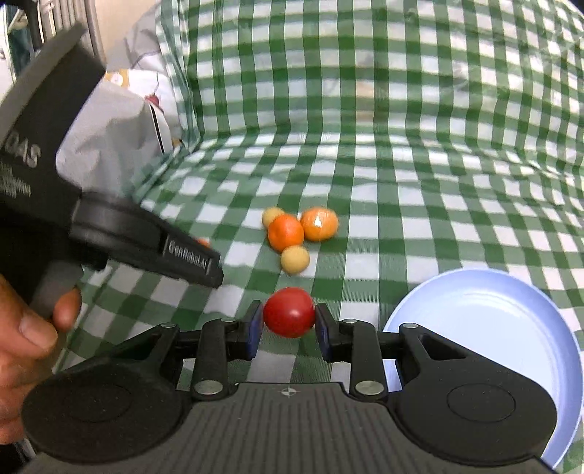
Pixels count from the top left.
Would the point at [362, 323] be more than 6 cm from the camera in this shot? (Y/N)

Y

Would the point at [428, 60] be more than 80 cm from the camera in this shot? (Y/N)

N

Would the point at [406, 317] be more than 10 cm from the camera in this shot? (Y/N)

Y

